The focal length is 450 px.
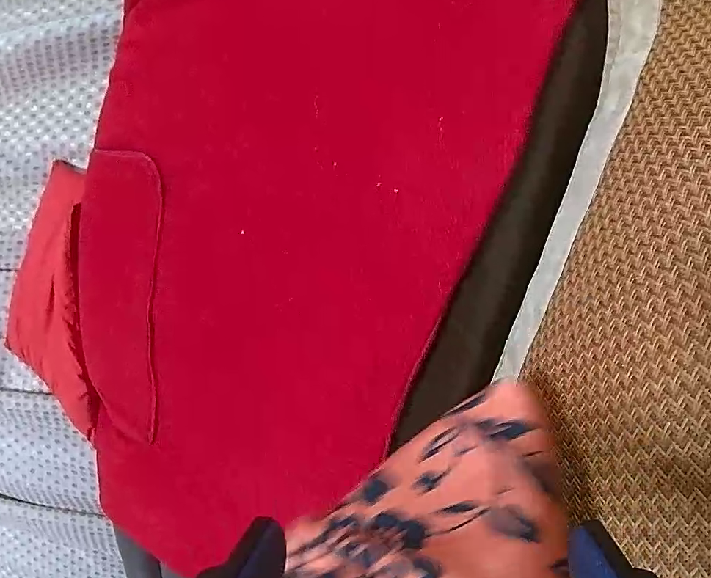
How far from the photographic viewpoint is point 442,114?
314mm

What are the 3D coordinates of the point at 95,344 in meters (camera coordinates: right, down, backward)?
(-0.381, 0.058, -0.583)

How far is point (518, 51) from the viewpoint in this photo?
280 mm

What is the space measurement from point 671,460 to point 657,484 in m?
0.013

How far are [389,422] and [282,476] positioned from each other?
0.150m

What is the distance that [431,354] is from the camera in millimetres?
359

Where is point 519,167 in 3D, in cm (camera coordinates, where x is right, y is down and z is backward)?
(11.2, -9.1, -30.2)

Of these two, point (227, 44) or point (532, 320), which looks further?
point (227, 44)

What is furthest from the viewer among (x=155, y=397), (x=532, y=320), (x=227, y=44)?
(x=155, y=397)

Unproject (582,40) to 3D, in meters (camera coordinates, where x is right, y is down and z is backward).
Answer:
(0.148, -0.188, -0.259)

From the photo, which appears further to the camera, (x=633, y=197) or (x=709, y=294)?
(x=633, y=197)

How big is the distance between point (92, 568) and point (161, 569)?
0.453 m

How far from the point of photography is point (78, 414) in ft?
2.282

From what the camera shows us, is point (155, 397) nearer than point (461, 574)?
No

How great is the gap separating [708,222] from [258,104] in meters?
0.348

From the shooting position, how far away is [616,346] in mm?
190

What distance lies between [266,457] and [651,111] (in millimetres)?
453

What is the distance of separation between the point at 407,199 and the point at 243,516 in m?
0.416

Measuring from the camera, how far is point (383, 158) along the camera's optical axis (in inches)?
13.36

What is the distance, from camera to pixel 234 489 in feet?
1.605

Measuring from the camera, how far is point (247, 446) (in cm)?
46.2

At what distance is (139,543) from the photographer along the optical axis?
2.131 feet

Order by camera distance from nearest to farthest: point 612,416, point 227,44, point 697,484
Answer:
point 697,484, point 612,416, point 227,44
